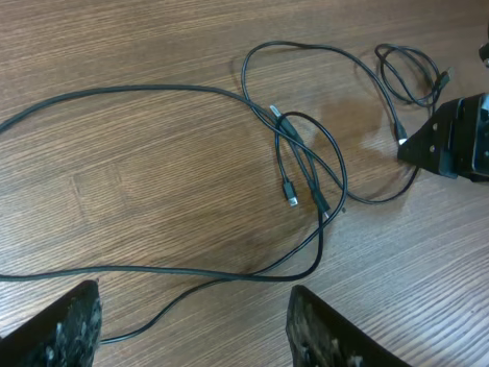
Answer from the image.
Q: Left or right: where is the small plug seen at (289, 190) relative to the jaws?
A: Right.
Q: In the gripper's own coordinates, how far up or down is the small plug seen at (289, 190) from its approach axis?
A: Down by 83 mm.
